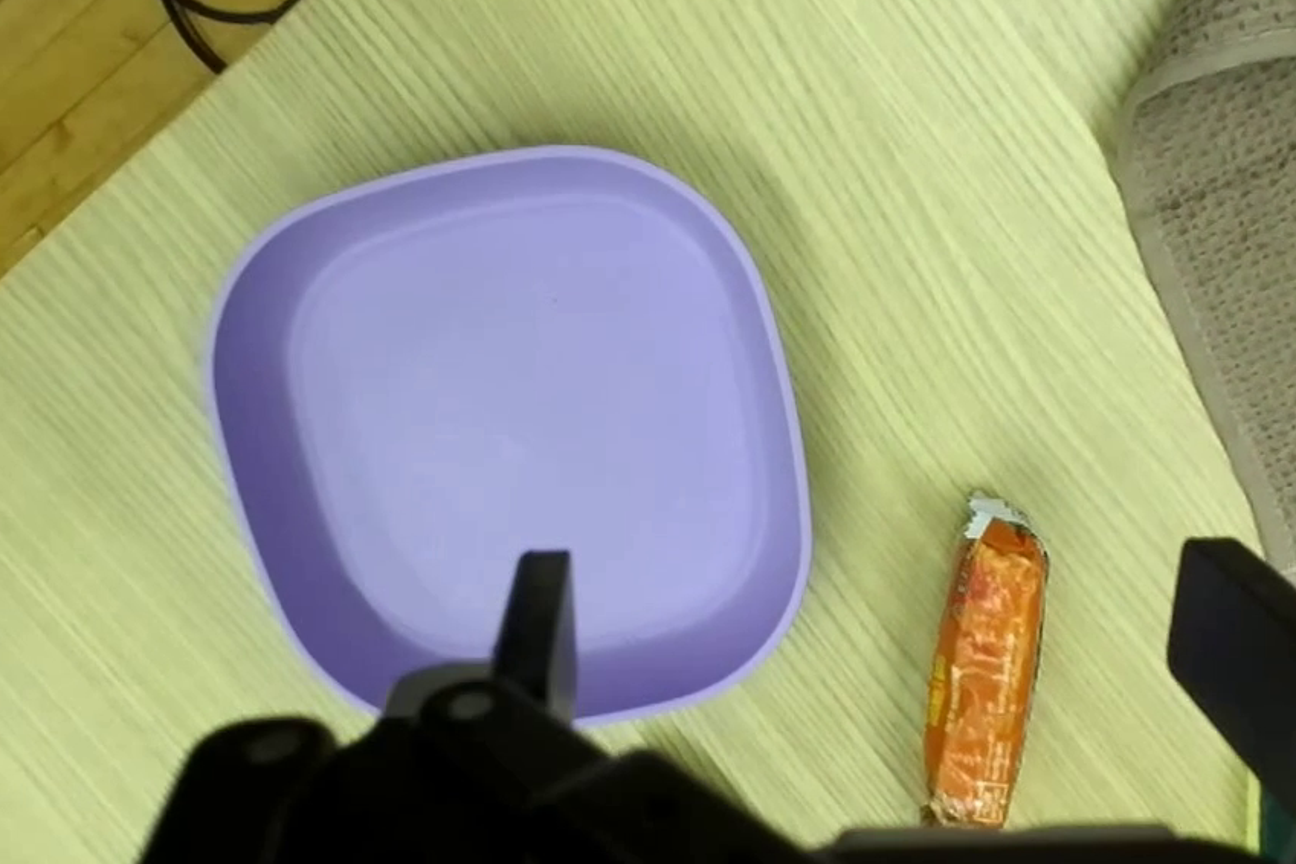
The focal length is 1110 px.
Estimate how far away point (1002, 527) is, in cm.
32.8
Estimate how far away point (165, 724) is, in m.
0.426
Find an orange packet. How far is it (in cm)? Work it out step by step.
Position in the image: (991, 629)
Opposite edges: (934, 655), (1035, 672)
Span in the image = √((1035 - 934)² + (672 - 655)²) = 102 px
Physical span ≈ 3.0 cm
Depth = focal length × physical span / span in the image = 1110 × 3.0 / 102 = 32.6 cm
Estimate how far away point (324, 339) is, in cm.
37.4
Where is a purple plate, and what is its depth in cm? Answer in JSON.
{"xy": [502, 385], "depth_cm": 37.0}
